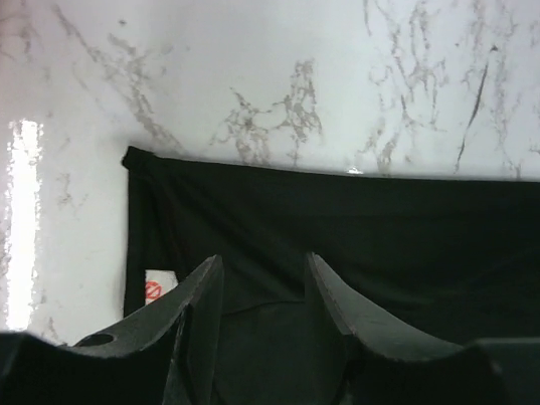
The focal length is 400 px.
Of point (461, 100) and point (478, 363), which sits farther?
point (461, 100)

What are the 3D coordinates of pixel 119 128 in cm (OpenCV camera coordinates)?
(-8.6, -4.2, 22.4)

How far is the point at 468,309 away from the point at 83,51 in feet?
1.25

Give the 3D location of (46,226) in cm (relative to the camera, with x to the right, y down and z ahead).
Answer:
(-12.8, 1.4, 22.3)

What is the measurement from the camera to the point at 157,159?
231 millimetres

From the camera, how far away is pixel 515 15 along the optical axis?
0.30 meters

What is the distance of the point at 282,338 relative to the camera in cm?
29.8

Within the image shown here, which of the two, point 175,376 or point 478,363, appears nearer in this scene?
point 478,363

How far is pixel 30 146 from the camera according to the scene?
210mm

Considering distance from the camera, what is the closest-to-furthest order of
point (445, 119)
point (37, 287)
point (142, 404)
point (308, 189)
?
1. point (142, 404)
2. point (37, 287)
3. point (308, 189)
4. point (445, 119)

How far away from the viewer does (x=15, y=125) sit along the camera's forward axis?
0.20m

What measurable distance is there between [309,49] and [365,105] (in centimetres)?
5.7

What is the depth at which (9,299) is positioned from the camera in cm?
22.6

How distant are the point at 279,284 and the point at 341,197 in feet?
0.26

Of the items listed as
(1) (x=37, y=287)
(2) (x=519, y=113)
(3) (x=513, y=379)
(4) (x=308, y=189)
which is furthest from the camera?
(2) (x=519, y=113)

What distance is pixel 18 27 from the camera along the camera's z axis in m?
0.20

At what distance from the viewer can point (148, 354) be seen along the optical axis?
6.1 centimetres

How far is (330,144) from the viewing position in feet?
0.91

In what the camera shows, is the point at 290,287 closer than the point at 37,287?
No

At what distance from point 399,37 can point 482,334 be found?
0.30 meters

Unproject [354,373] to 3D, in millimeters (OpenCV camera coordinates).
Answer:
(15, 30, 68)

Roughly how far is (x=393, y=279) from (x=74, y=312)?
9.47 inches

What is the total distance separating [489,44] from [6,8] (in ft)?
1.04
